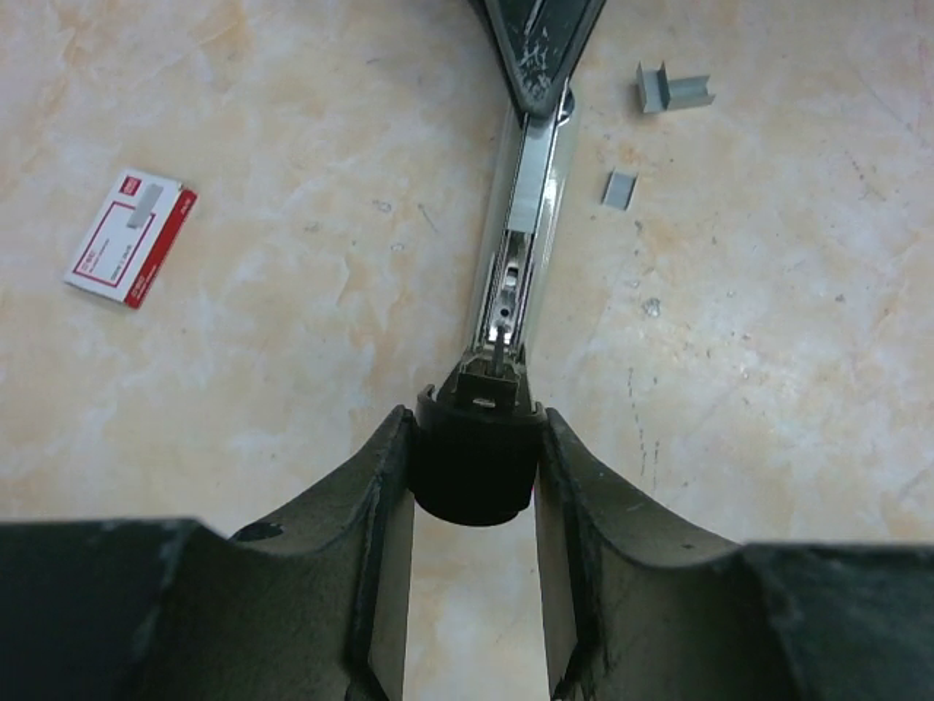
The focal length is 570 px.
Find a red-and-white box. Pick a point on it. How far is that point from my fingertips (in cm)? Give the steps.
Where the fingertips would meet: at (478, 425), depth ≈ 14.9 cm
Red-and-white box: at (140, 218), depth ≈ 28.8 cm
Ahead = object depth - fingertip depth = 28.8 - 14.9 = 13.9 cm
Right of the fingertips ≈ -17.1 cm
Down from the fingertips ≈ -8.7 cm
Distance = √(ahead² + right² + down²) = √(13.9² + (-17.1)² + (-8.7)²) = 23.7 cm
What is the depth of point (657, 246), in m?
0.28
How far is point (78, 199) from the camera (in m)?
0.31
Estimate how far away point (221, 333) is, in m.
0.28
